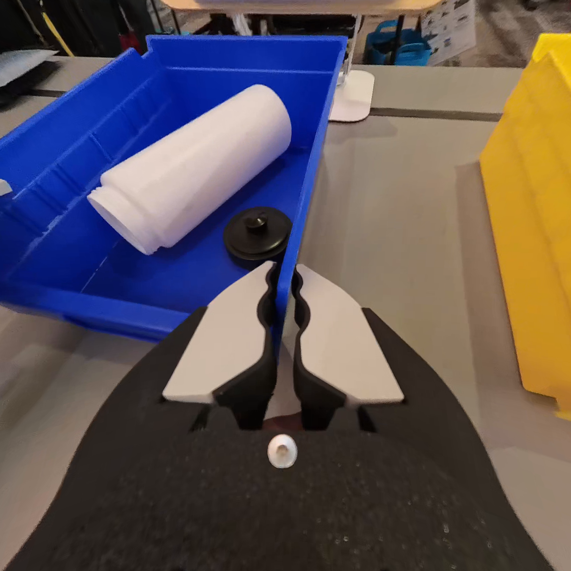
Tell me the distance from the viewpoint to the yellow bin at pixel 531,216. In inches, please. Roughly 7.0 inches from the viewpoint.
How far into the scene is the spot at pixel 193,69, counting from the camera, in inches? Roughly 10.4 inches from the viewpoint.
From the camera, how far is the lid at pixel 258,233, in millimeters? Maybe 212 millimeters.
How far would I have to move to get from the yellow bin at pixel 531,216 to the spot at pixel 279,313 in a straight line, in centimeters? roughly 20.5 centimeters
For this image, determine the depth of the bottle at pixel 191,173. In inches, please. It's roughly 7.8 inches from the lens.
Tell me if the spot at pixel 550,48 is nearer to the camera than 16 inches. Yes
